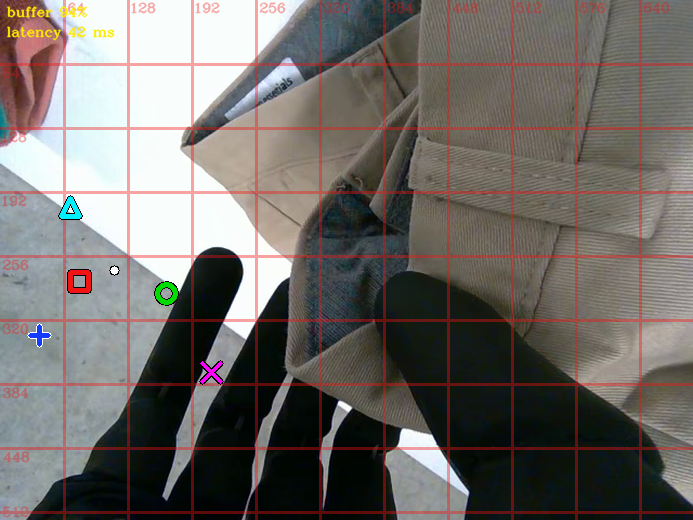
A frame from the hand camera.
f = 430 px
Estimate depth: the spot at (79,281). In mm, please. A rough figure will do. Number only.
571
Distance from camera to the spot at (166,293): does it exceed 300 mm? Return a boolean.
True
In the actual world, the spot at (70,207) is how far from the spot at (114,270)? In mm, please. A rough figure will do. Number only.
99
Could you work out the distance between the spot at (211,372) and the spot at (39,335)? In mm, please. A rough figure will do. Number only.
221
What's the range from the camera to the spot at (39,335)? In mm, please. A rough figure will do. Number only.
533
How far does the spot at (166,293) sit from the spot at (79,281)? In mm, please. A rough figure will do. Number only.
111
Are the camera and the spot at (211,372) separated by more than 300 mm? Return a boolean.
True
